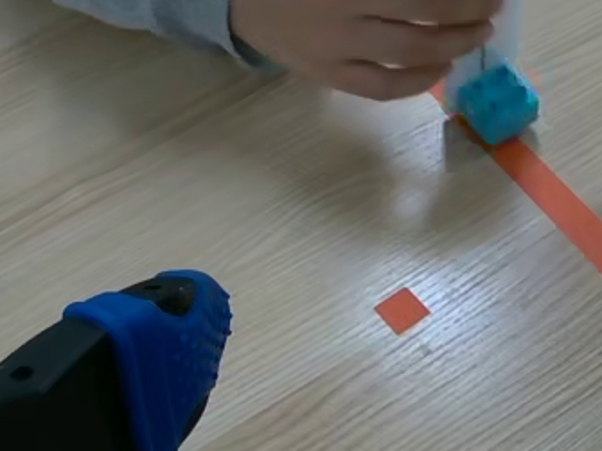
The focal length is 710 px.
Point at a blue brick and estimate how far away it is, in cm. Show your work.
Location: (498, 105)
Endpoints: (471, 125), (527, 83)
Span in the image = √((527 - 471)² + (125 - 83)²) = 70 px
Actual span ≈ 3.6 cm
Distance = focal length · actual span / span in the image = 710 · 3.6 / 70 = 36.5 cm
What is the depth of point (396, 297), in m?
0.351
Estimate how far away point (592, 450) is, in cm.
30.6
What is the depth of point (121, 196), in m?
0.397
